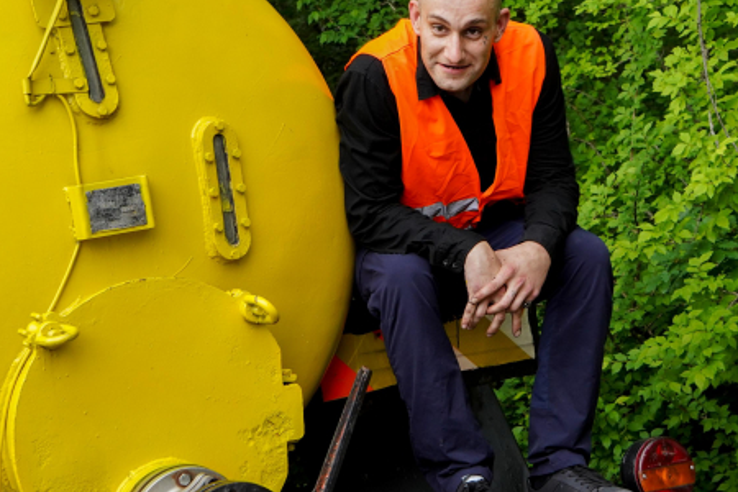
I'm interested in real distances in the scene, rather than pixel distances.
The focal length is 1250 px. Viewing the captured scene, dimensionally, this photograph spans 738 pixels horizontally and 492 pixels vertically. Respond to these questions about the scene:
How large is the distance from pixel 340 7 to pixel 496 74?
260 centimetres

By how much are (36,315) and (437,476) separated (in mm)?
974

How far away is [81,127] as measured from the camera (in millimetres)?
2490

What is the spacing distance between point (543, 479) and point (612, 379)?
1900 millimetres

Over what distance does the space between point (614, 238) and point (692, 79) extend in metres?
0.86

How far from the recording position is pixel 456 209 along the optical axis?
3.10 meters

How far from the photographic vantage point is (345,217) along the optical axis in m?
2.93

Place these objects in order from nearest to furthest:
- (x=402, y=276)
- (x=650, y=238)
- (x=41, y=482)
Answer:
(x=41, y=482) → (x=402, y=276) → (x=650, y=238)

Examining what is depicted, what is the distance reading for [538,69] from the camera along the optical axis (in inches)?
125

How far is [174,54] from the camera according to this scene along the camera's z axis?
2.63 meters

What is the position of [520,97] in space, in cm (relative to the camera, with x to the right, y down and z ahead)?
(38, -37, 315)

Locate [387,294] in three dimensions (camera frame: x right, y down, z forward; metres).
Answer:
(0.04, 0.11, 2.81)

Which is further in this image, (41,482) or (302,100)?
(302,100)

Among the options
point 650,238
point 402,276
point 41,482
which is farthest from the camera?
point 650,238

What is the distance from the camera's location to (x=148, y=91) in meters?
2.58

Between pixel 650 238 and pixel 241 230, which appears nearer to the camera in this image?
pixel 241 230

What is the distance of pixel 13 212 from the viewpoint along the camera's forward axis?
2.42 m

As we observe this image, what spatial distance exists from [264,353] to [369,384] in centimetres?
51

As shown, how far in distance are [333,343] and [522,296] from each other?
0.46 metres

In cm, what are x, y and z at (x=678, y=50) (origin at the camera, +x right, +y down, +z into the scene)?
(96, -61, 392)

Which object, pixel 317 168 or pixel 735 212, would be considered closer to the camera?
pixel 317 168

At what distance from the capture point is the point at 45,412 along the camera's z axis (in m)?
2.36

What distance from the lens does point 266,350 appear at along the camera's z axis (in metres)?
2.61
